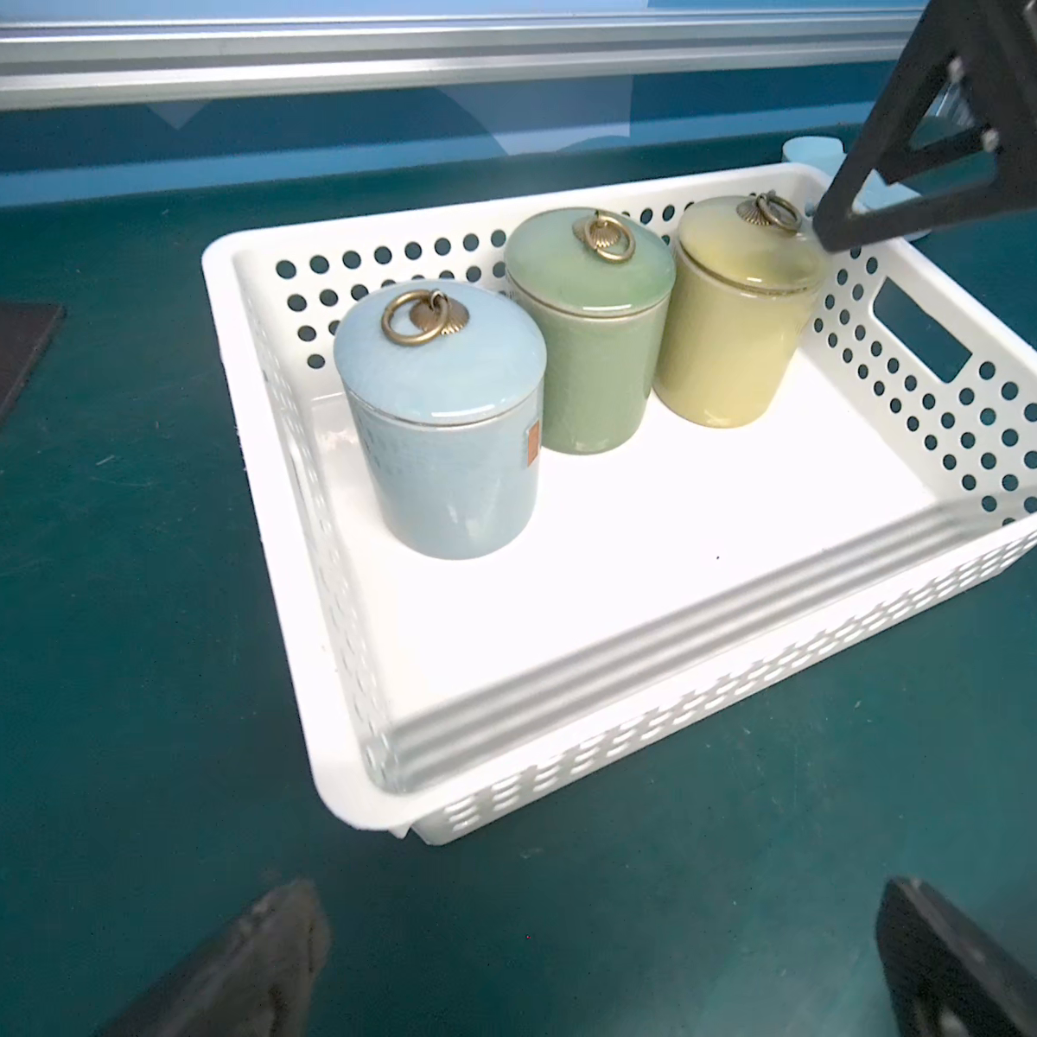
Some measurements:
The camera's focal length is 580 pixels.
Across, is the pale blue tea canister at (437,351) bigger than 9 cm? True or false?
false
For this photo, is the white perforated basket at (714,552) or the green canister at (593,271) closer to the camera?
That's the green canister.
